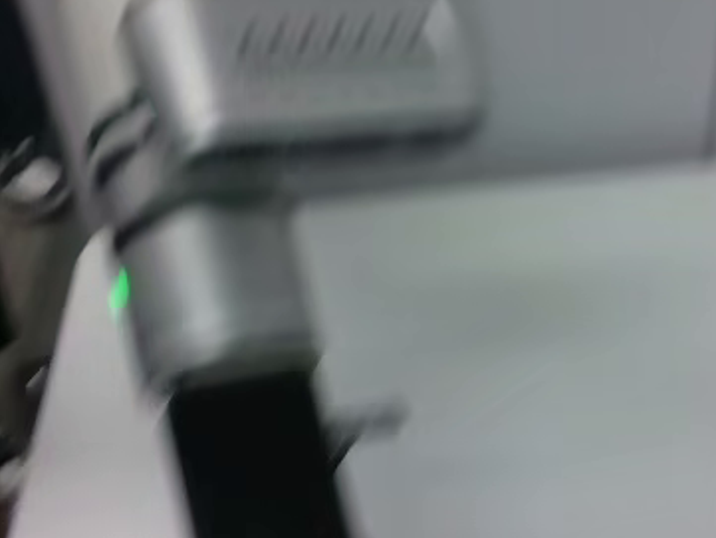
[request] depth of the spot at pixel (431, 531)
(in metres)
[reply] Seen from the camera, the spot at pixel (431, 531) lies at a depth of 0.535 m.
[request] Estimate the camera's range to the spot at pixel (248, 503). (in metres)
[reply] The distance between the lens and the spot at pixel (248, 503) is 0.319 m.
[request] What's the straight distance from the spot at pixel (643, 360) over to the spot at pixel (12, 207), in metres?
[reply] Going straight from the spot at pixel (643, 360) to the spot at pixel (12, 207) covers 1.507 m.
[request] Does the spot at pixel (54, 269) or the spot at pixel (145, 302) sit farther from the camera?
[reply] Comparing the spot at pixel (145, 302) and the spot at pixel (54, 269), the more distant object is the spot at pixel (54, 269).
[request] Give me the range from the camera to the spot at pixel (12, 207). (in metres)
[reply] In this image, the depth of the spot at pixel (12, 207) is roughly 1.935 m.
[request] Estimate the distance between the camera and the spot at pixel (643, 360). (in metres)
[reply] The camera is separated from the spot at pixel (643, 360) by 0.597 m.
